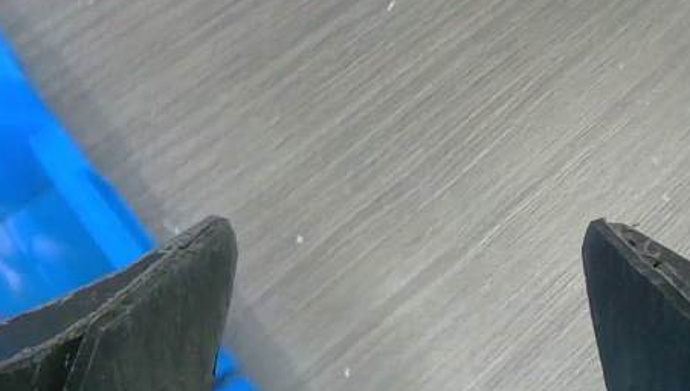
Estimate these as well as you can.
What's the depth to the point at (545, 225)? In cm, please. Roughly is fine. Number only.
36

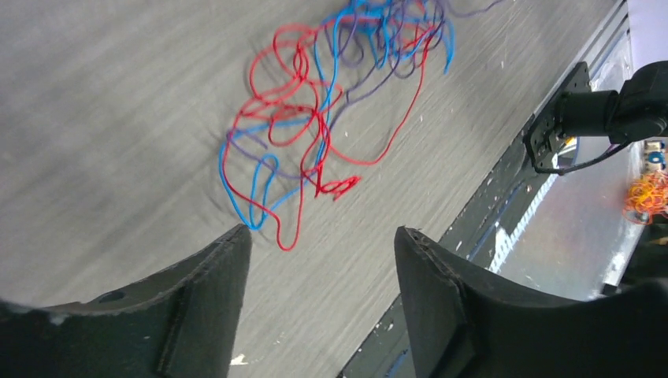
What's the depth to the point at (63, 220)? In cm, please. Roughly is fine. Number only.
18

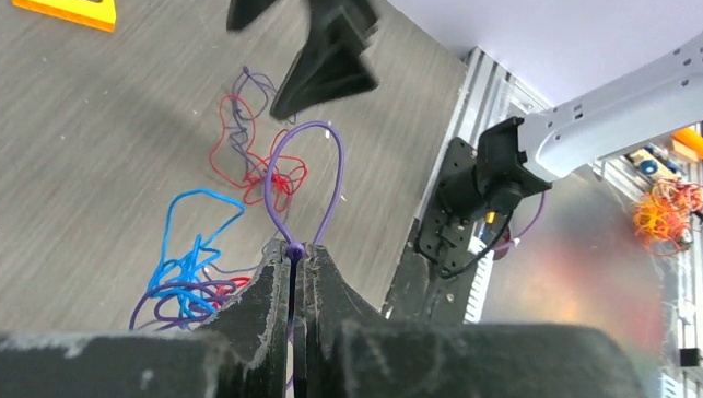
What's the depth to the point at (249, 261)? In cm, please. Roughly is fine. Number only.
48

